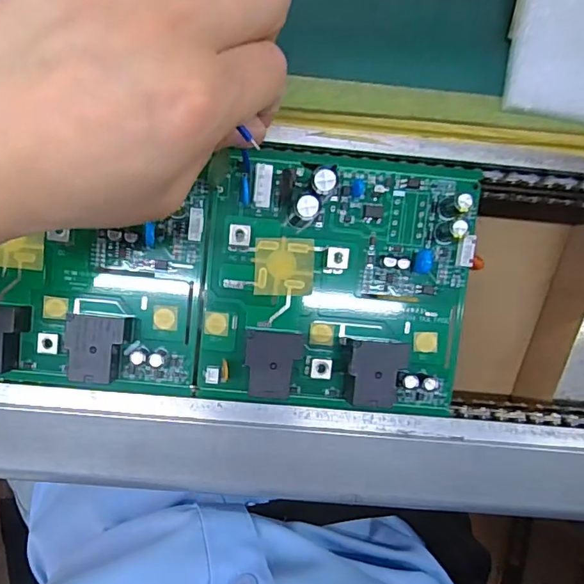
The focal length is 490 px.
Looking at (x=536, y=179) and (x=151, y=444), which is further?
(x=536, y=179)

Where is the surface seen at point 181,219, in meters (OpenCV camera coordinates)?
(-0.055, -0.034, 0.243)

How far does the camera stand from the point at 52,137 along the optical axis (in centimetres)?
14.2

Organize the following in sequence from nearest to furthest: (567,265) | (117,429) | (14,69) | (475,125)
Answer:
(14,69), (117,429), (475,125), (567,265)

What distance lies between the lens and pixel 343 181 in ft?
0.833

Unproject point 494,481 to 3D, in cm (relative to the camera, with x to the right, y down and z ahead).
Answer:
(10.3, 9.9, 25.9)

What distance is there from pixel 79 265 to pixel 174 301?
50mm

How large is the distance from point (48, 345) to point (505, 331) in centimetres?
31.9

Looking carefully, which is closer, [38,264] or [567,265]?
[38,264]

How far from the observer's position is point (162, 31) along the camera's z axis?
148mm

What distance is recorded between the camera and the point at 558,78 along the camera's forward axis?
0.247m

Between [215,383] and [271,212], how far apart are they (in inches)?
3.46

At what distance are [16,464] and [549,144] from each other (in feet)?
0.962

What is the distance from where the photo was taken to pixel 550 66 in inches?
9.66

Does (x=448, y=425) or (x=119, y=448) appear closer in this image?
(x=119, y=448)

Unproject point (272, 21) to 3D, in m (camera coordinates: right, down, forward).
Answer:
(-0.008, -0.087, 0.175)

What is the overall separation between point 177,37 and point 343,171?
0.393 ft

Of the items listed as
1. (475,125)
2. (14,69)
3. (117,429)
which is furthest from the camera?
(475,125)

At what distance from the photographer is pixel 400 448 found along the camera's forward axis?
256 mm

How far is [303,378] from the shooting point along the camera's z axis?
25.0cm

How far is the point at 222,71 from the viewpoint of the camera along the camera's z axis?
15.8 centimetres

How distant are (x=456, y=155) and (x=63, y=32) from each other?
180 mm

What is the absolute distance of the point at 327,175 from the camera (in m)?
0.232
